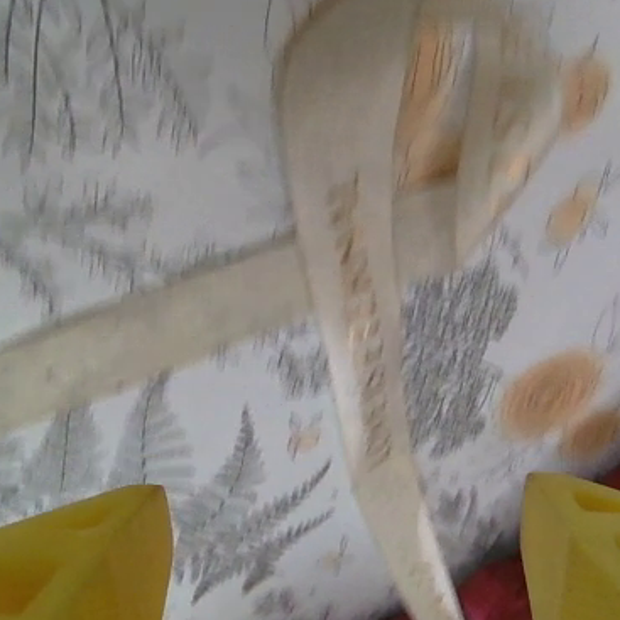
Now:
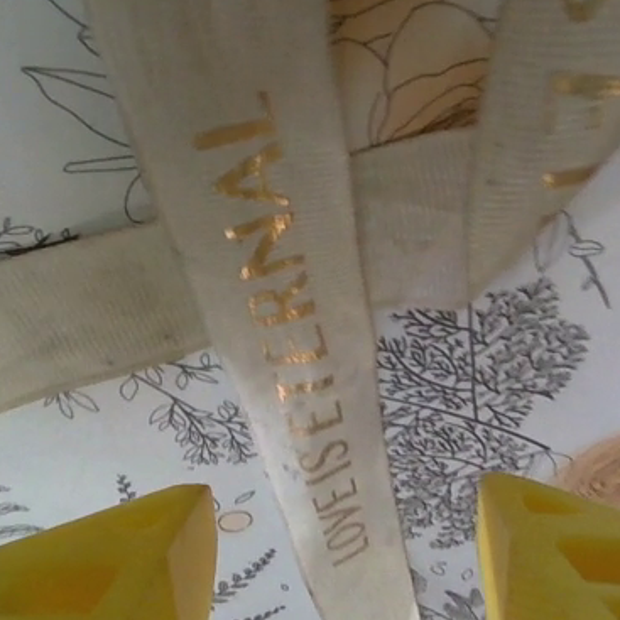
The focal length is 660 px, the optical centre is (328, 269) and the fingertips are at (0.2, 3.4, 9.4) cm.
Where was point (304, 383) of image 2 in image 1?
[363, 331]
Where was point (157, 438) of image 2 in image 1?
[270, 377]
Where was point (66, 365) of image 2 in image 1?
[228, 330]
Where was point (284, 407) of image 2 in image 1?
[351, 348]
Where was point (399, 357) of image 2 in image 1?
[411, 312]
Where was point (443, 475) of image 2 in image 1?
[436, 399]
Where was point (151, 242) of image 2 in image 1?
[287, 255]
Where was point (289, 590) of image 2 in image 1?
[338, 494]
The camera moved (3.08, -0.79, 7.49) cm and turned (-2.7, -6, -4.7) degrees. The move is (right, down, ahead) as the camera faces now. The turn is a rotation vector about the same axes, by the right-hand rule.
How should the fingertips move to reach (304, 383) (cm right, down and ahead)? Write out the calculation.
Match in image 1: (363, 331)
Lens distortion: small
Corrected for the turn = (363, 331) rotated by (2.7, 6, 4.7) degrees = (429, 306)
Shift in x = 429 - 304 = 125 px
Pixels from centre = 429 - 328 = 101 px
Depth = (focal length * move right - pixels from centre * move ahead) / shift = (660 * 3.08 - 101 * 7.49) / 125 = (2032.8 - 756.49) / 125 = 1276.31 / 125 = 10.2 cm
Right of the camera = (x - centre x) * depth / focal length = (304 - 328) * 10.2 / 660 = -0.4 cm
Down from the camera = (y - centre y) * depth / focal length = (383 - 269) * 10.2 / 660 = 1.8 cm
Offset = (right, down, depth) - fingertips = (-0.4, 1.8, 10.2) - (0.2, 3.4, 9.4) = (-0.6, -1.6, 0.8) cm
Between the fingers? maybe
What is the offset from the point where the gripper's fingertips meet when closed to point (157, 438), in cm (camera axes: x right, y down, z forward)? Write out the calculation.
Match in image 1: (270, 377)
Lens distortion: small
Corrected for the turn = (270, 377) rotated by (2.7, 6, 4.7) degrees = (332, 343)
Shift in x = 332 - 157 = 175 px
Pixels from centre = 332 - 328 = 4 px
Depth = (focal length * move right - pixels from centre * move ahead) / shift = (660 * 3.08 - 4 * 7.49) / 175 = (2032.8 - 29.96) / 175 = 2002.84 / 175 = 11.4 cm
Right of the camera = (x - centre x) * depth / focal length = (157 - 328) * 11.4 / 660 = -3.0 cm
Down from the camera = (y - centre y) * depth / focal length = (438 - 269) * 11.4 / 660 = 2.9 cm
Offset = (right, down, depth) - fingertips = (-3.0, 2.9, 11.4) - (0.2, 3.4, 9.4) = (-3.2, -0.5, 2.0) cm
Between the fingers? no
